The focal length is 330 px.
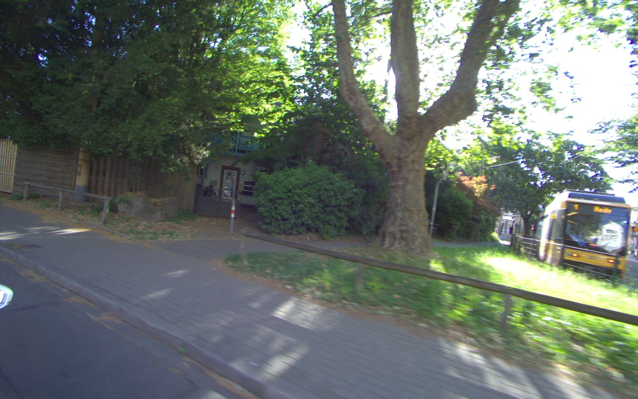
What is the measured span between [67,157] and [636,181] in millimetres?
31935

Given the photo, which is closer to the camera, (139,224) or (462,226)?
(139,224)

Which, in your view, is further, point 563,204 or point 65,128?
point 563,204

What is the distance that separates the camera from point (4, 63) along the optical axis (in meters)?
10.6

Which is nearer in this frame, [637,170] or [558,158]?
[637,170]

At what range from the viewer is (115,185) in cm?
1145

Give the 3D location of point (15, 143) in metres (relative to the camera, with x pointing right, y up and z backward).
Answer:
(-10.27, 2.12, -11.05)

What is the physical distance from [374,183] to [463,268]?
272 inches

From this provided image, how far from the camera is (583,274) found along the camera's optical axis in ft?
34.4

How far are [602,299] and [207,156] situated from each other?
10576 mm

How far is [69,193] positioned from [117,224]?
15.1 feet

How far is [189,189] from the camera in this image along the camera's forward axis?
1236 cm

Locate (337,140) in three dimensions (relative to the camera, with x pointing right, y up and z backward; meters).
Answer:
(0.73, 2.85, -14.25)

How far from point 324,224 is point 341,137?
545cm

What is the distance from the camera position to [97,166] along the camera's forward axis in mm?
11328

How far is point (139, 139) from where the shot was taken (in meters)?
8.33

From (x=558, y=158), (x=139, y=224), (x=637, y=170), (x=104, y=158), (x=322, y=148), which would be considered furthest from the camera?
(x=558, y=158)

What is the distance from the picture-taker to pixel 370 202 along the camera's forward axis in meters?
14.5

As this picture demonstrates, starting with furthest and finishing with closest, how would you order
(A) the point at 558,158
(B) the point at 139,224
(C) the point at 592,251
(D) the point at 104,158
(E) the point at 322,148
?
(A) the point at 558,158 > (E) the point at 322,148 > (D) the point at 104,158 > (C) the point at 592,251 > (B) the point at 139,224

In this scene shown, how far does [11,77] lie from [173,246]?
966 cm

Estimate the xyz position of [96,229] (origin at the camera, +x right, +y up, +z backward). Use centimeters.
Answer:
(-511, -47, -749)

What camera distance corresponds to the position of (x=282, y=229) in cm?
1009

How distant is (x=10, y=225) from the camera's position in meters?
6.86
